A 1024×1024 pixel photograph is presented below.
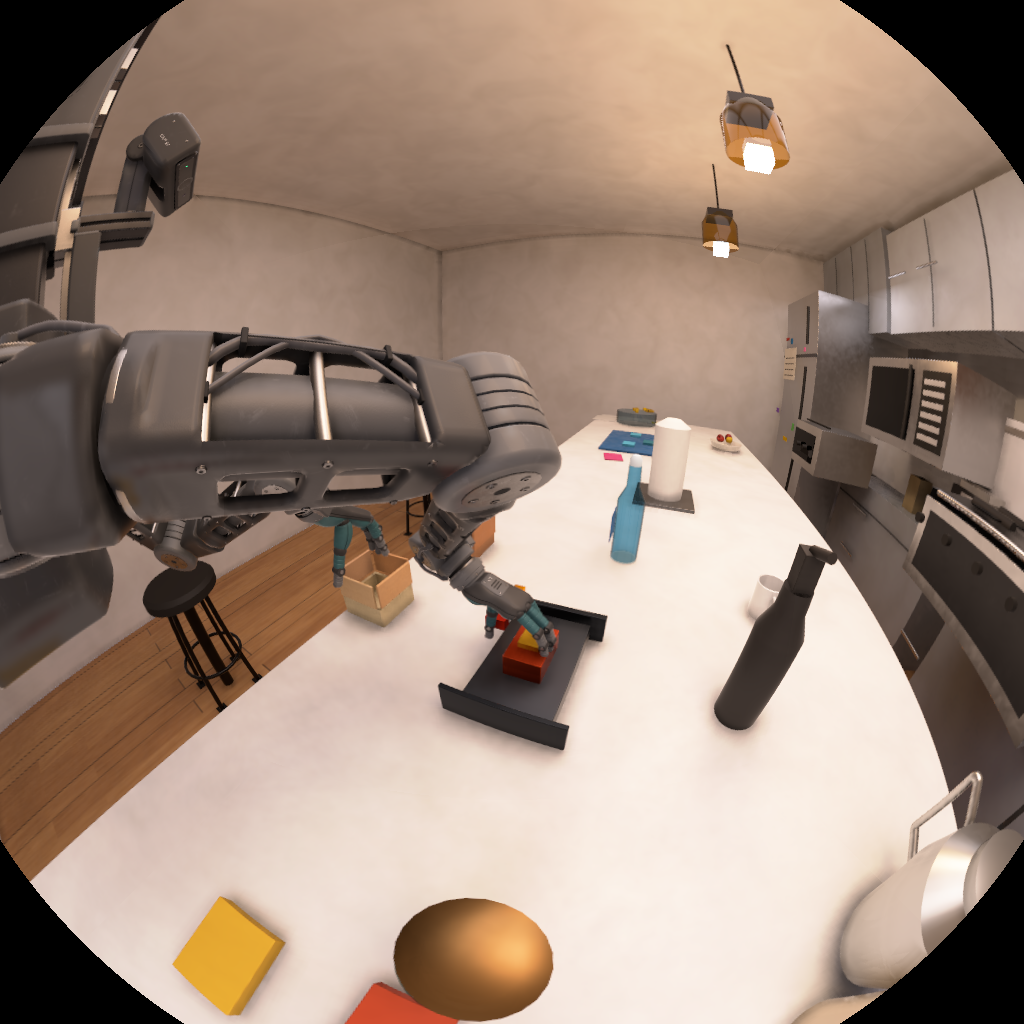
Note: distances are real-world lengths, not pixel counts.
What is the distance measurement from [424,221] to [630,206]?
215.8 centimetres

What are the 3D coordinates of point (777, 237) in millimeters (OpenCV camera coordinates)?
(2744, -2837, 2308)

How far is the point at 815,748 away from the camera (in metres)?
0.391

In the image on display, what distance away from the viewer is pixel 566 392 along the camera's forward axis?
14.308ft

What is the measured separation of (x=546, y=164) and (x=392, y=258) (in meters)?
2.296

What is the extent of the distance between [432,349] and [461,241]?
1.559 meters

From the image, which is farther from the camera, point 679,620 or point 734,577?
point 734,577

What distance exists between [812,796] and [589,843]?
376mm

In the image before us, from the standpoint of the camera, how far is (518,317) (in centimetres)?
420.9

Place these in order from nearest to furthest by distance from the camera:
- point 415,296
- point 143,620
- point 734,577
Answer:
point 734,577, point 143,620, point 415,296

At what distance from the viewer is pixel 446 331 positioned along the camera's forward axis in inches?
183.05

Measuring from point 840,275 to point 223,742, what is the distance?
16.323ft

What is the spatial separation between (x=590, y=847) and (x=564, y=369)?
453.2 cm

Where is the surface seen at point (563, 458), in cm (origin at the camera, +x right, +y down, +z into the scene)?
(29.1, -30.2, 204.2)

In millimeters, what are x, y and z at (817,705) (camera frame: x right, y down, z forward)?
(604, 382, 473)

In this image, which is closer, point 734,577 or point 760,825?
point 760,825

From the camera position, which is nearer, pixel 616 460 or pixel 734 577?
pixel 734 577

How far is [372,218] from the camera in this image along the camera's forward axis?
107.66 inches

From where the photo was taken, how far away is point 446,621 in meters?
0.786

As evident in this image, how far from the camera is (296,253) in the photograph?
91.76 inches

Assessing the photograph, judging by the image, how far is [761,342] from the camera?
317.2 cm

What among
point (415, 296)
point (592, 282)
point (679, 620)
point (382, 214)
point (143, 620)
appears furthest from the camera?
point (415, 296)

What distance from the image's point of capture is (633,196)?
2304mm
